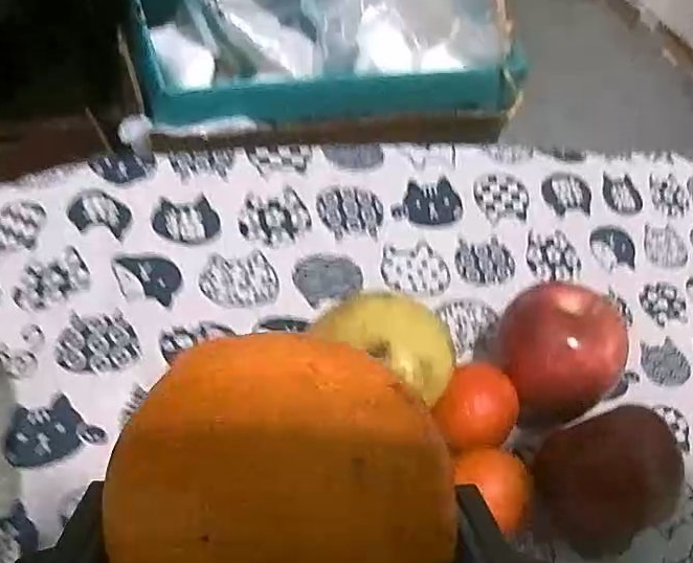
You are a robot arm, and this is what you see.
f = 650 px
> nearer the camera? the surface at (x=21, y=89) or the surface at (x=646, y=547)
The surface at (x=646, y=547)
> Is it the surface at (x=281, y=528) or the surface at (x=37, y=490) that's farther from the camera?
The surface at (x=37, y=490)
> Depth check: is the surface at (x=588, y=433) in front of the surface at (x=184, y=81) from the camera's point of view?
Yes
